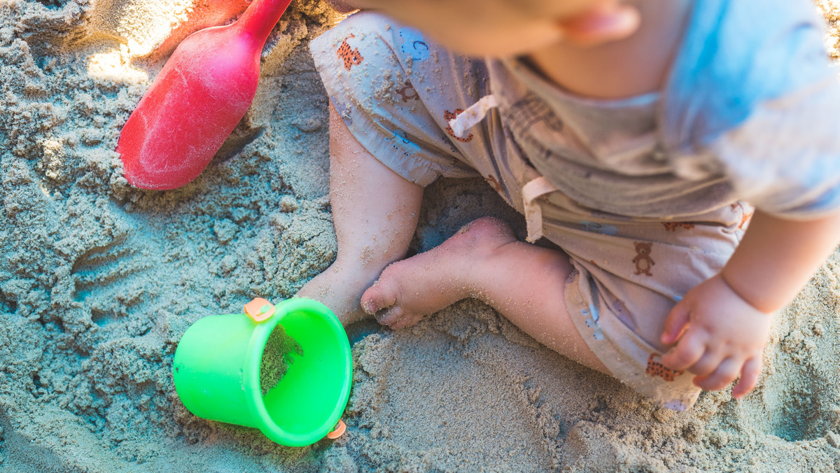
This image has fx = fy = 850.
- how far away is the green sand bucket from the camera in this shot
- about 25.2 inches
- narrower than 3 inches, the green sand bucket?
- no
